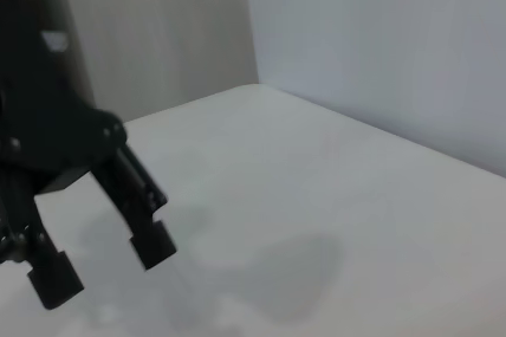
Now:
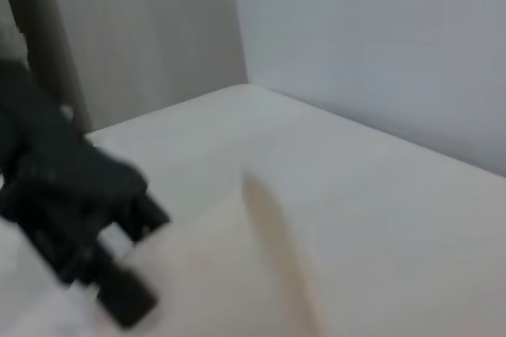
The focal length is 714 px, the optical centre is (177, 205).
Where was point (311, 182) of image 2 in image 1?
[320, 184]
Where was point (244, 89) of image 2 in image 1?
[254, 88]
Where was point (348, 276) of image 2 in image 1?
[356, 278]
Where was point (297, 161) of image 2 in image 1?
[305, 162]
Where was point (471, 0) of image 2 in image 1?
[485, 2]
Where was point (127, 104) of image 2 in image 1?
[135, 103]
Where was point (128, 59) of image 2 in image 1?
[137, 58]
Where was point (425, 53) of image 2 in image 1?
[437, 55]
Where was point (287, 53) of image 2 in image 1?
[298, 54]
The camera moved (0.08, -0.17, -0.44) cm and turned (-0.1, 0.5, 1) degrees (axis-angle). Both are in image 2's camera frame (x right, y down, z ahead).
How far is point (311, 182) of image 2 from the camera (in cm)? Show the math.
Same point in image 1: (320, 184)
Lens distortion: small
With the camera's turn undone = (320, 184) rotated by (0.1, -0.5, -1) degrees = (313, 180)
Disparity in x = 313 - 311 = 2 px, too small to triangulate
Depth ~ 59.3 cm
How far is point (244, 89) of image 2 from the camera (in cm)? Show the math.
Same point in image 1: (254, 88)
Lens distortion: small
With the camera's turn undone = (254, 88) rotated by (0.1, -0.5, -1) degrees = (246, 86)
Disparity in y = 86 - 89 = -3 px, too small to triangulate
Depth ~ 83.6 cm
